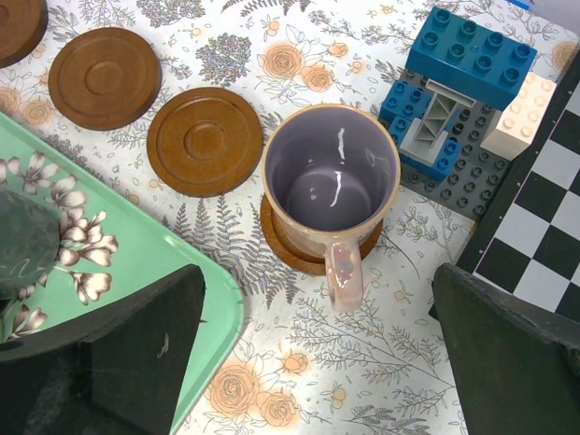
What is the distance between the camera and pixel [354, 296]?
25.4 cm
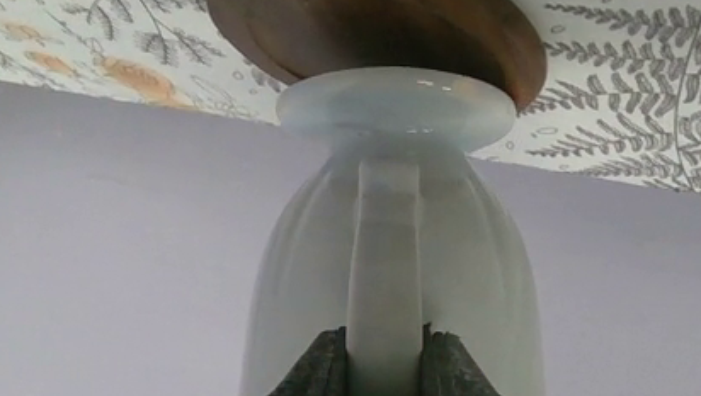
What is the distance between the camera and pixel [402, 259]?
14.5 cm
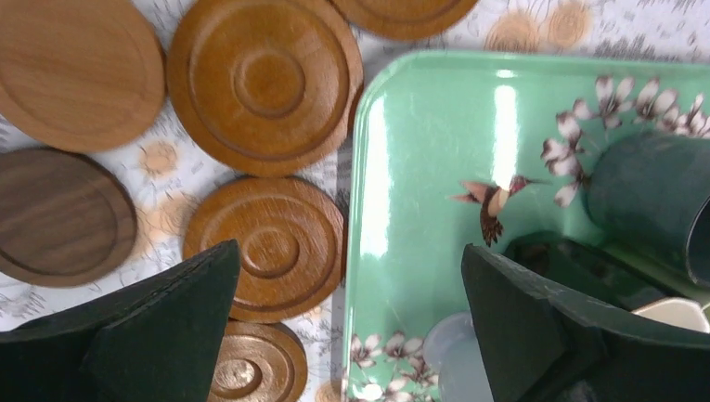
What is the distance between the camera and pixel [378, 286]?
30.2 cm
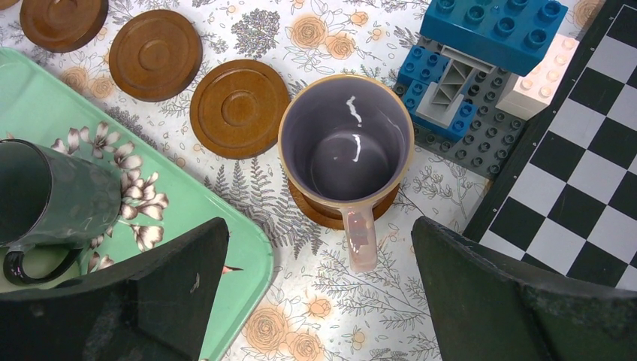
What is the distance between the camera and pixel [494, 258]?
9.3 cm
